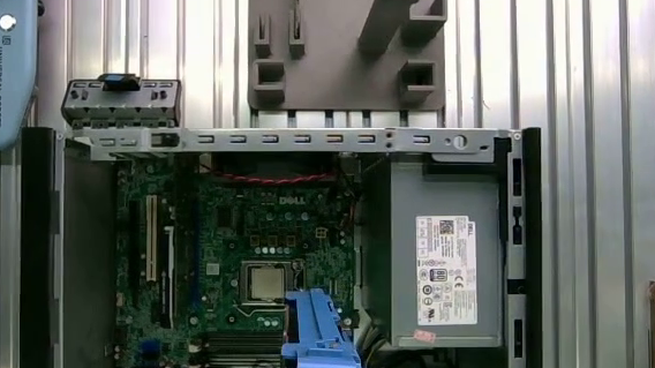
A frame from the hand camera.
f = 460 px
After a quarter turn to the left, which edge would the motherboard located at x=213, y=247 be closer to, the bottom or top?
A. bottom
B. top
=> A.
If you were aiming the camera, would you swing it left or right to put the motherboard located at x=213, y=247 dead centre?
A. left
B. right
=> A.
